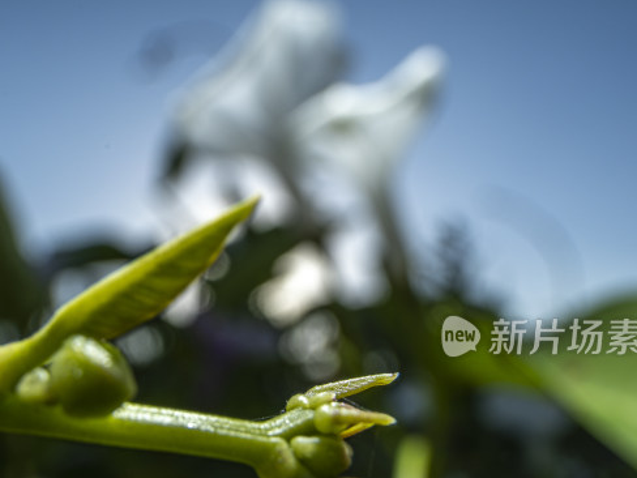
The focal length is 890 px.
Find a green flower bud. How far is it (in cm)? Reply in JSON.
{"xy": [90, 378], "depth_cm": 6.6}
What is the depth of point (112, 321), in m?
0.072
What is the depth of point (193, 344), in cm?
30.6
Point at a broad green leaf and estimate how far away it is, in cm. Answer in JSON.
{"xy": [122, 295], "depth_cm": 7.1}
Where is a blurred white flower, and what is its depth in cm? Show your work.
Pixel: (370, 120)
Opposite edges: (306, 162), (444, 67)
Span in pixels = √((444 − 306)² + (162 − 67)²) = 168 px
True span ≈ 4.8 cm
Distance from the camera = focal length × true span ÷ span in pixels = 890 × 4.8 ÷ 168 = 25.4 cm
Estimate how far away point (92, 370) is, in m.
0.067
